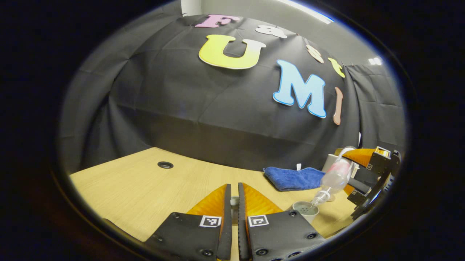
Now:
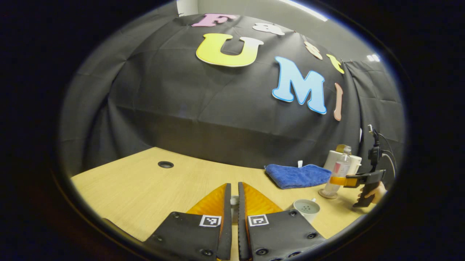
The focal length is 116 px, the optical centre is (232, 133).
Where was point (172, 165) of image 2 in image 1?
[171, 166]
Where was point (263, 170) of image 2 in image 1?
[262, 172]
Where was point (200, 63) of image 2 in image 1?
[202, 64]
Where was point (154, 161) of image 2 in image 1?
[153, 161]
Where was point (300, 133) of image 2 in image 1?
[299, 137]
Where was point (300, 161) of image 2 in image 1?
[299, 164]
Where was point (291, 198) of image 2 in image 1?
[290, 200]
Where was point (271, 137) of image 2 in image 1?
[271, 140]
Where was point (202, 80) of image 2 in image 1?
[204, 81]
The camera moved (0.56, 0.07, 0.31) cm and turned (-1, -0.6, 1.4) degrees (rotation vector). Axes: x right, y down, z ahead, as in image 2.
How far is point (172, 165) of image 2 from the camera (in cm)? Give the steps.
Match in image 1: (171, 166)
Lens distortion: too large to triangulate
Estimated depth: about 35.4 cm
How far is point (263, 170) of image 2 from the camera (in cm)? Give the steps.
Match in image 1: (262, 172)
Lens distortion: too large to triangulate
Estimated depth: about 51.5 cm
